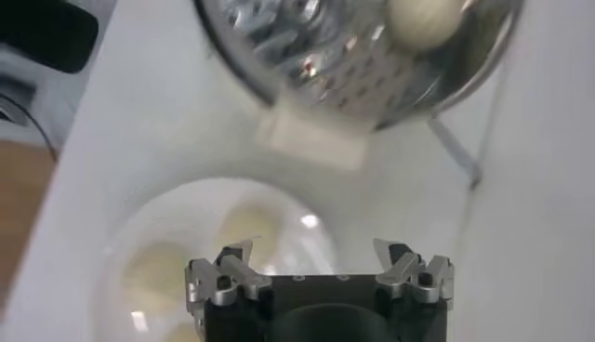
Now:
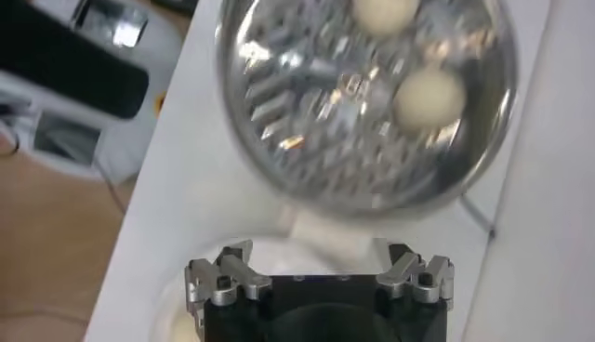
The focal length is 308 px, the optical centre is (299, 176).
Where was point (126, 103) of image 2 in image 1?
[72, 56]
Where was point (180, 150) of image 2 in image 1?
[134, 73]
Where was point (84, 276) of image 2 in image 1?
[21, 259]
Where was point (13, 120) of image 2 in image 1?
out of view
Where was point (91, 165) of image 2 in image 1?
[26, 124]
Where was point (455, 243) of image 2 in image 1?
[439, 190]
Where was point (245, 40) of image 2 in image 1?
out of view
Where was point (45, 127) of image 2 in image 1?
out of view
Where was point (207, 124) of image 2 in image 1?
[167, 45]
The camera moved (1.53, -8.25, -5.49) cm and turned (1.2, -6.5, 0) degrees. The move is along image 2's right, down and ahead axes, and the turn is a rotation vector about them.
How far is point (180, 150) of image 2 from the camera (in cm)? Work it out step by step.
Same point in image 1: (134, 73)
Lens distortion: small
Corrected for the turn = (134, 73) rotated by (-1.2, 6.5, 0) degrees = (177, 85)
Shift in y = 85 - 150 = -65 px
Pixels from centre = 85 - 176 = -91 px
Depth = (focal length · move down - pixels from centre · move ahead) / shift = (308 · (-8.25) - (-91) · (-5.49)) / (-65) = (-2541 - 499.59) / (-65) = -3040.59 / (-65) = 46.8 cm
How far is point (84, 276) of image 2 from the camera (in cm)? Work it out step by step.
Same point in image 1: (21, 259)
Lens distortion: small
Corrected for the turn = (21, 259) rotated by (-1.2, 6.5, 0) degrees = (77, 258)
Shift in y = 258 - 276 = -18 px
Pixels from centre = 258 - 176 = 82 px
Depth = (focal length · move down - pixels from centre · move ahead) / shift = (308 · (-8.25) - 82 · (-5.49)) / (-18) = (-2541 - (-450.18)) / (-18) = -2090.82 / (-18) = 116.2 cm
